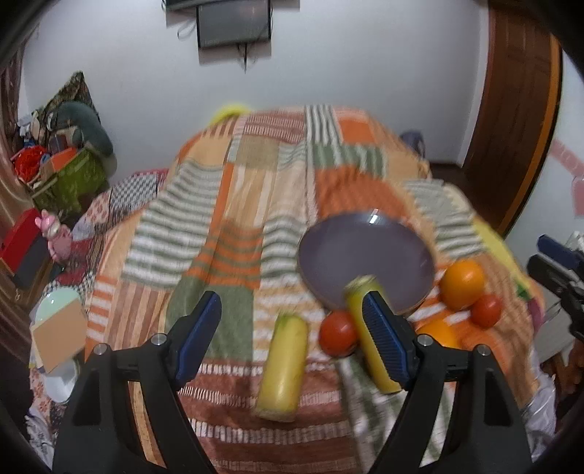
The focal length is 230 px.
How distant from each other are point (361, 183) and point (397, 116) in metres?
1.35

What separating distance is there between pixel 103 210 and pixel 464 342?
3.611 ft

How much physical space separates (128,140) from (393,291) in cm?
160.0

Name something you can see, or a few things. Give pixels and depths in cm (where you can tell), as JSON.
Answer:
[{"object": "wooden door", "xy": [511, 119]}, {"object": "tomato", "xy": [337, 332], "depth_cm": 19.2}, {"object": "patchwork bed", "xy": [233, 204], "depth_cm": 36.6}, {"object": "yellow fruit", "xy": [285, 368], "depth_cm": 17.2}, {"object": "purple plate", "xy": [365, 251], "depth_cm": 30.8}]

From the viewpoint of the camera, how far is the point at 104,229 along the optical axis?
2.032ft

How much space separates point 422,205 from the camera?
385mm

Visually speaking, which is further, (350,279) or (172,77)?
(172,77)

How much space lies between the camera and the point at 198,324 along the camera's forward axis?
80 mm

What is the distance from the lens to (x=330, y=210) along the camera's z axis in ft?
1.23

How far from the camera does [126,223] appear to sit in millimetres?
298

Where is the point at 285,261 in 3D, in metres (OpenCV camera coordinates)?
(-0.009, 0.034, 0.291)

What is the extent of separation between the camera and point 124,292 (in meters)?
0.24

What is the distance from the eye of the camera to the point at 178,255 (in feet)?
1.01

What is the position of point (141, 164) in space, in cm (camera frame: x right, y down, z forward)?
(-102.8, -47.6, 121.7)

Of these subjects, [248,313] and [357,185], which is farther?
[357,185]

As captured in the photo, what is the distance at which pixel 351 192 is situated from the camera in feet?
1.37

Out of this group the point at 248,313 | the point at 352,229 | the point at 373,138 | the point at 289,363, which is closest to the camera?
the point at 289,363

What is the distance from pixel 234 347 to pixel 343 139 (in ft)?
1.83
